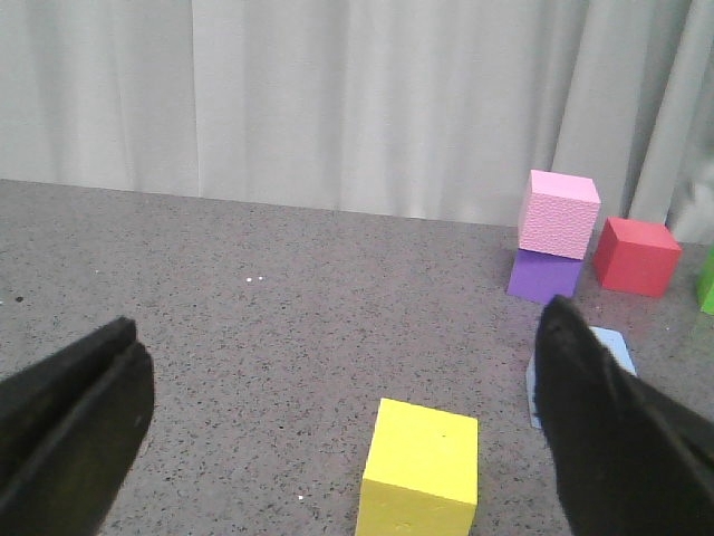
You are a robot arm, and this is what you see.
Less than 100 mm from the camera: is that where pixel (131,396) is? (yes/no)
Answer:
Yes
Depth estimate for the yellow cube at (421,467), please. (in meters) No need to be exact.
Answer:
Approximately 0.30 m
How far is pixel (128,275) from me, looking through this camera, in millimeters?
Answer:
Approximately 543 mm
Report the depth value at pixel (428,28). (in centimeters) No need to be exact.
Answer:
Approximately 61 cm
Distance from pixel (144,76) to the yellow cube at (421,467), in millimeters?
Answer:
Approximately 551 mm
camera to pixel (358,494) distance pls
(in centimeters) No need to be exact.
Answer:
Approximately 35 cm
